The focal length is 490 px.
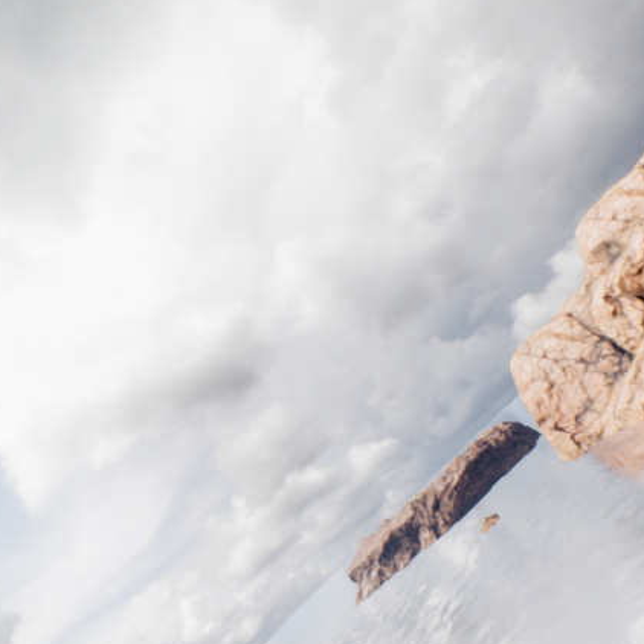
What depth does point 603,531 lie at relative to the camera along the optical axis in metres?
79.5

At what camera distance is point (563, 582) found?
245 feet

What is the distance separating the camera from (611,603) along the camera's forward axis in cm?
6075

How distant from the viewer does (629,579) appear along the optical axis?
205 feet

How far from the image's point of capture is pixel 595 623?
59461 millimetres

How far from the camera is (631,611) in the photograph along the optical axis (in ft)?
186

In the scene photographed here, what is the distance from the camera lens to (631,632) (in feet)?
175

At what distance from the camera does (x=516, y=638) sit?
70478mm

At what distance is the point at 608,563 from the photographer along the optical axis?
228ft
